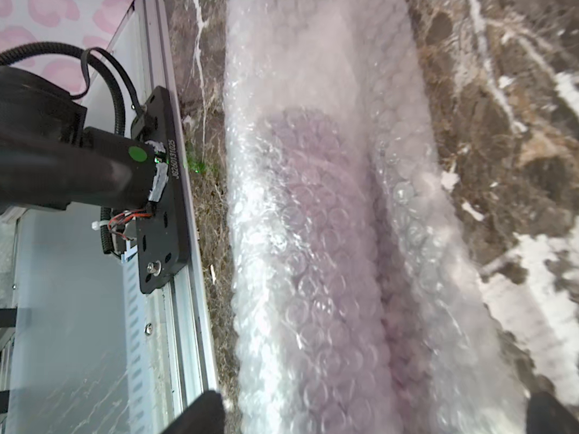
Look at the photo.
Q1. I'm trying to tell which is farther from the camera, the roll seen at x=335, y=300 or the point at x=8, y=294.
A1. point at x=8, y=294

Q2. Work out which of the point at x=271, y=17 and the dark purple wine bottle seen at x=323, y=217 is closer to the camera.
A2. dark purple wine bottle seen at x=323, y=217

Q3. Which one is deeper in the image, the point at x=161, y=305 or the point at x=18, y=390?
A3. point at x=18, y=390

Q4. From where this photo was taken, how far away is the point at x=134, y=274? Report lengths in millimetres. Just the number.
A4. 404

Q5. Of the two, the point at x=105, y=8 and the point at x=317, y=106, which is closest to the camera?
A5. point at x=317, y=106

